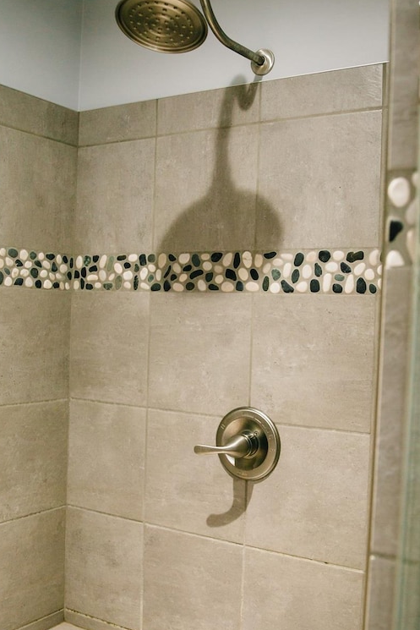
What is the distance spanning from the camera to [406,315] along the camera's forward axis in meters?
0.56

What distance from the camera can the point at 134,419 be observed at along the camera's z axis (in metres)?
1.72

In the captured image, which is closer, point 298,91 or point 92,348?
point 298,91

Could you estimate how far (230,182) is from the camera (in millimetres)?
1586

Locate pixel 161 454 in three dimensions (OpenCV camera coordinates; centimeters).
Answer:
(-12, 36, 167)

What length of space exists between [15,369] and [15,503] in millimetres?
351

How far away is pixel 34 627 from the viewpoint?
174cm

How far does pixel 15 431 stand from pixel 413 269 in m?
1.36

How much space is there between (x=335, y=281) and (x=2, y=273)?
83cm

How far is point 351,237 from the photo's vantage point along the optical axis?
56.0 inches

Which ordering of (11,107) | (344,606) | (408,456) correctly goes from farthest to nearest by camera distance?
(11,107) → (344,606) → (408,456)

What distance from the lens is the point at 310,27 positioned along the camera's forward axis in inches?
59.0

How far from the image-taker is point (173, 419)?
1655 mm

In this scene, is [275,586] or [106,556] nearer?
[275,586]

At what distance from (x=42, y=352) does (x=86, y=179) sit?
0.50 metres

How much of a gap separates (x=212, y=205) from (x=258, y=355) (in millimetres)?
390

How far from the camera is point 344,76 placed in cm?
144

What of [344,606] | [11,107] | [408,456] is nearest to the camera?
[408,456]

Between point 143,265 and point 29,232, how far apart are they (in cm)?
31

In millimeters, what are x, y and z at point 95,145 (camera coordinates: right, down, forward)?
(-319, -473, 1824)

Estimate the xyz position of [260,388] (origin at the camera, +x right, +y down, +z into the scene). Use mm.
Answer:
(120, 174, 1527)

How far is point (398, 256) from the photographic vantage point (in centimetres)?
56

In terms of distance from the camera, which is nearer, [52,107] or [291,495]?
[291,495]
